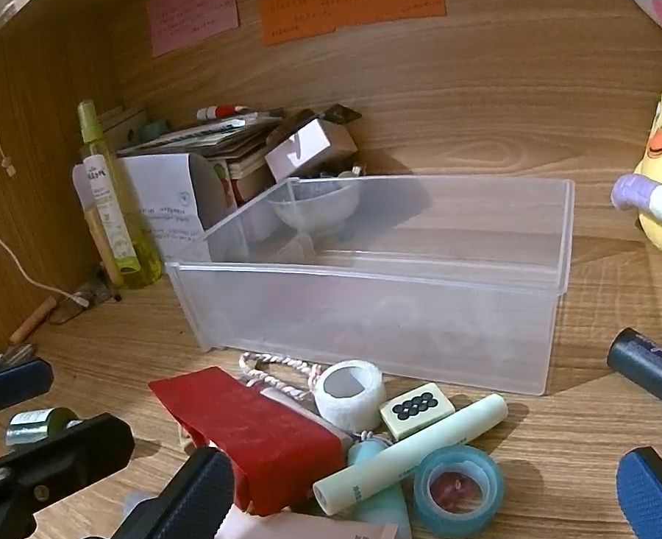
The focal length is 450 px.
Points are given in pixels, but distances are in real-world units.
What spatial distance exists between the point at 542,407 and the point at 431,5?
0.389m

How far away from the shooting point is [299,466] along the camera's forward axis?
0.190 m

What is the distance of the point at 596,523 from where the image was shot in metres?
0.148

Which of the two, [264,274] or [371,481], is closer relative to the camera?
[371,481]

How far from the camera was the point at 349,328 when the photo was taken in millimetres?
264

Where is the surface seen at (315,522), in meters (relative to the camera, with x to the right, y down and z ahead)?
(-0.011, 0.104, 0.169)

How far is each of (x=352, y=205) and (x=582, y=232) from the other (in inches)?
8.48

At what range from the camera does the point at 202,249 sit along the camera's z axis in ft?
1.102

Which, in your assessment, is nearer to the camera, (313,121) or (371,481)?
(371,481)

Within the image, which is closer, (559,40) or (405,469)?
(405,469)

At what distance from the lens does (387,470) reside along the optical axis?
7.18 inches

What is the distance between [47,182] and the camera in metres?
0.502

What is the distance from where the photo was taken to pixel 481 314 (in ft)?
0.703

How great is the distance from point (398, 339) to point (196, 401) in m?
0.123

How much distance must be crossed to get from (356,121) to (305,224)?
142 mm

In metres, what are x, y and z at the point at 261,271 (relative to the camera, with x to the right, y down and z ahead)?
(-0.042, 0.001, 0.270)

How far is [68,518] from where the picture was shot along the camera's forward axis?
0.220 metres
